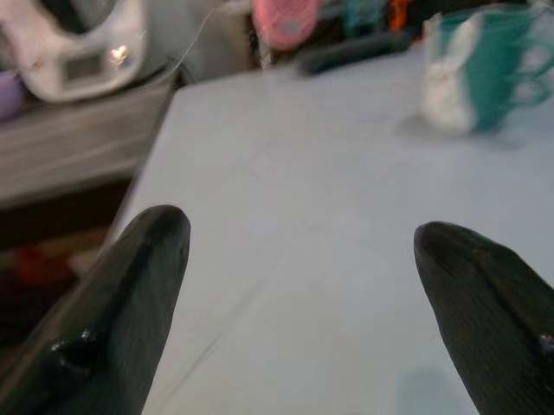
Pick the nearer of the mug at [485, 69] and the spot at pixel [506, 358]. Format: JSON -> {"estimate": "spot at pixel [506, 358]"}
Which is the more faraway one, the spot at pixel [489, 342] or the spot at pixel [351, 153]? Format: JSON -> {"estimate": "spot at pixel [351, 153]"}
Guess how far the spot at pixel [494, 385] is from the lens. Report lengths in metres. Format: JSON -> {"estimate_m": 0.067}
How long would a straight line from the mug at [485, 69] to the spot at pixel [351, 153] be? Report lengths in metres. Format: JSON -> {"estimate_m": 0.129}
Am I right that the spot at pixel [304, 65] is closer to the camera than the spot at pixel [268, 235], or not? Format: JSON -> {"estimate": false}
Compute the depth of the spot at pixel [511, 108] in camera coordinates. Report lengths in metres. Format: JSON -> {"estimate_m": 0.294}
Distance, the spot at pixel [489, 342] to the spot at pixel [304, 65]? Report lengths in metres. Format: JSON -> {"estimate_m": 0.571}
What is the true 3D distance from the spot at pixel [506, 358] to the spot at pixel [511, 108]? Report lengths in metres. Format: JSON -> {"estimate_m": 0.299}
